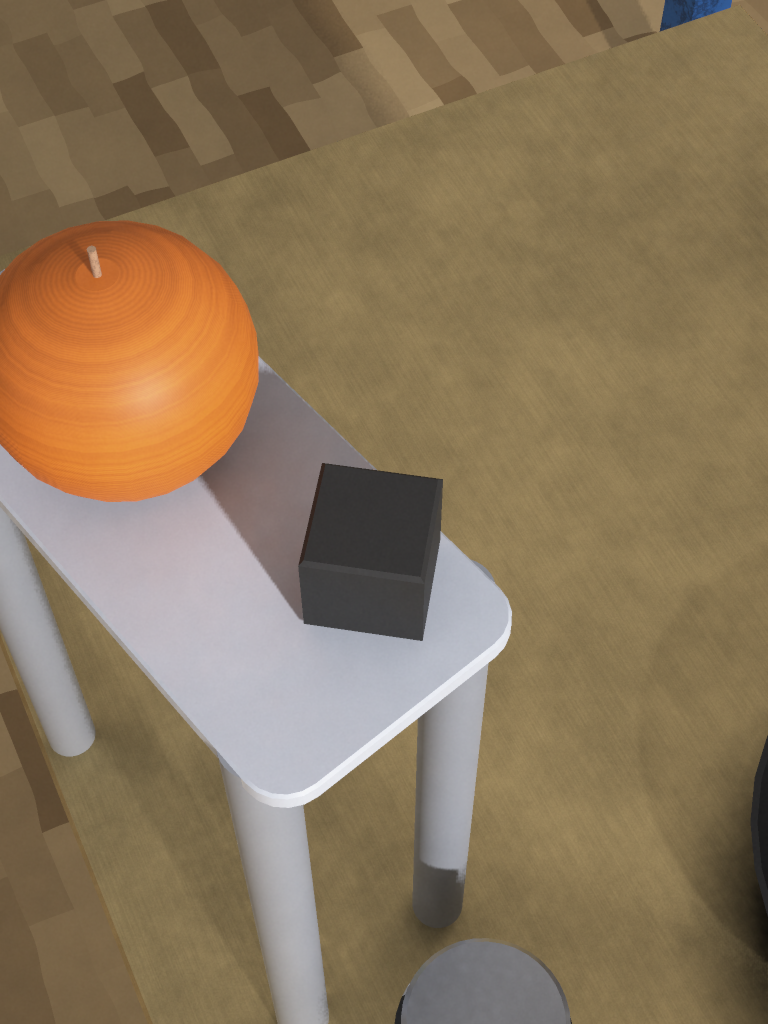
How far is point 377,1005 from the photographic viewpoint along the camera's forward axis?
67.7 centimetres

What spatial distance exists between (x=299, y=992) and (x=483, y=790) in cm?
15.7

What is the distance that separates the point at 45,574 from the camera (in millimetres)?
796

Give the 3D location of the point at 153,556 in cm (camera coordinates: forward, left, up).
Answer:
(47.6, 6.9, -1.3)

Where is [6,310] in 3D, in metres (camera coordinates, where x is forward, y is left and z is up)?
(0.438, 0.105, 0.056)

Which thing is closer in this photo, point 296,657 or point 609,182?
point 296,657

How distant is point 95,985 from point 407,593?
3.772 feet

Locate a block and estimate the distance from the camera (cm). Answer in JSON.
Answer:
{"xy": [371, 551], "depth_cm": 43.5}

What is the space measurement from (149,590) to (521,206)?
1.731ft

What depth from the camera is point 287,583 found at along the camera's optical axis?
18.54 inches

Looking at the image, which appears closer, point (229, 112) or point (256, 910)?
point (256, 910)

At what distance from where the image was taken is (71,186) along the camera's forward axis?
6.673ft

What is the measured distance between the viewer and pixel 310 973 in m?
0.595

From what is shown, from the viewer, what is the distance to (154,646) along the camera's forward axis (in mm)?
459

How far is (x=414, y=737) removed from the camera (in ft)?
2.447

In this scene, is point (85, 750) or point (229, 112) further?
point (229, 112)

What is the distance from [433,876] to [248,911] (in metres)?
0.102

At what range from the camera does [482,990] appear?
58.1cm
